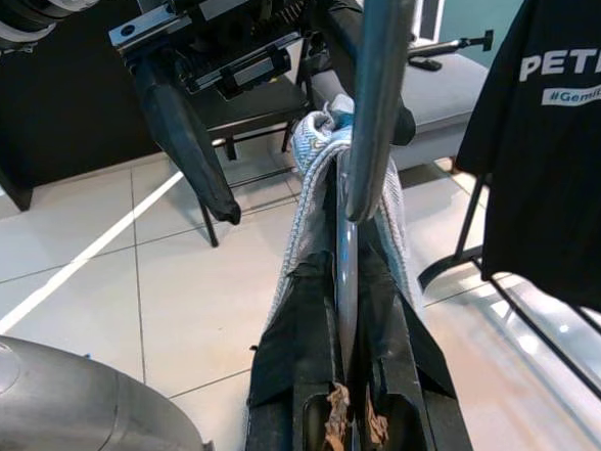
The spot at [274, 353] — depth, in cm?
6.5 cm
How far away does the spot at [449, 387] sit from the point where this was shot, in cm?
6.4 cm
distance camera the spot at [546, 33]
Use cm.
53.0 cm
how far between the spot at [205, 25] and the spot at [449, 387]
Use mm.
151 mm
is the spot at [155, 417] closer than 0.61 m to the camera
Yes
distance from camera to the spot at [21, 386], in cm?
30.9 cm
